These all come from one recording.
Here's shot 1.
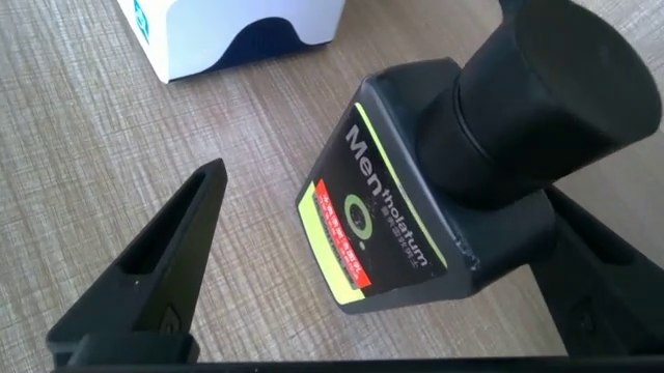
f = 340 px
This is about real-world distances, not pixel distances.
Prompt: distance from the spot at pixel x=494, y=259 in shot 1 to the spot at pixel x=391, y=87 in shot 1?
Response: around 53 mm

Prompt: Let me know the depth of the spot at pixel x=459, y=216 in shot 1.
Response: around 85 mm

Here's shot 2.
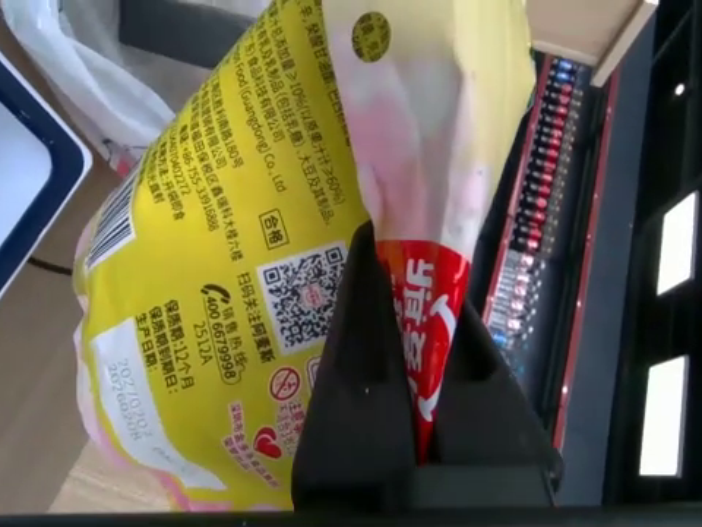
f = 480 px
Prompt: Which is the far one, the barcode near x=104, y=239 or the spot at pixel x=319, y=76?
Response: the barcode near x=104, y=239

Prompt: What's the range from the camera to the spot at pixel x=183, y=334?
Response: around 118 mm

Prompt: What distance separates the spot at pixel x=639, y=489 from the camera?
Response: around 2492 mm

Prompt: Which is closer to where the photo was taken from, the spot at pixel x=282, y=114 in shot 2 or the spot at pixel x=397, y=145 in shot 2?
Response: the spot at pixel x=397, y=145 in shot 2

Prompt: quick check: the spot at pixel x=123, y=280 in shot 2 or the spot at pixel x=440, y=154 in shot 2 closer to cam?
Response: the spot at pixel x=440, y=154 in shot 2

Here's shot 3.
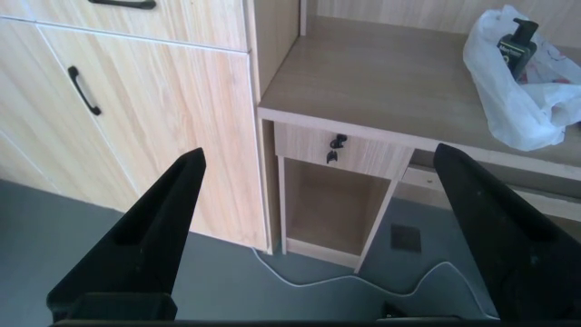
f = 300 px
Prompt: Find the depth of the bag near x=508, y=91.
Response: around 467 mm

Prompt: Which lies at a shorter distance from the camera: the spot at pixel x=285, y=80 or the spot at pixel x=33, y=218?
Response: the spot at pixel x=285, y=80

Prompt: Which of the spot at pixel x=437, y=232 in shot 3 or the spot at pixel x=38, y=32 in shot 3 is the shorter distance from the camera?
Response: the spot at pixel x=38, y=32 in shot 3

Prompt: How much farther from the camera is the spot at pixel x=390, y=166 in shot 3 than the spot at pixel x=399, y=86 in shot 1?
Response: 471 mm

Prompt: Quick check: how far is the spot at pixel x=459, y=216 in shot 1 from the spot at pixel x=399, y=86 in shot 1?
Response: around 39 mm

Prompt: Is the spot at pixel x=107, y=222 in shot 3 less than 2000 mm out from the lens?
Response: yes

